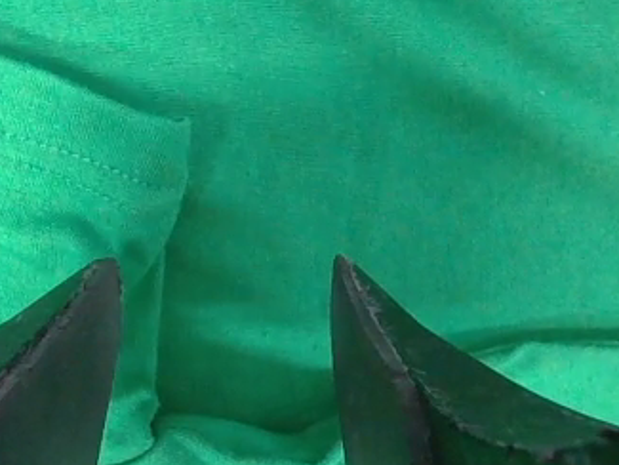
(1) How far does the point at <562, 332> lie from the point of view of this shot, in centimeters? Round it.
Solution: 19 cm.
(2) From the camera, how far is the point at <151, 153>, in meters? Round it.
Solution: 0.15 m.
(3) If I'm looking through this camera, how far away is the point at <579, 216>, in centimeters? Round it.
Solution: 18 cm.
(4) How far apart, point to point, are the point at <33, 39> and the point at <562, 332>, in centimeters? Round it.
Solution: 14 cm.
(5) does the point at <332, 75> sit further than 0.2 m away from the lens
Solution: No.
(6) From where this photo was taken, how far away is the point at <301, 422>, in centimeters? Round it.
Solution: 19 cm.
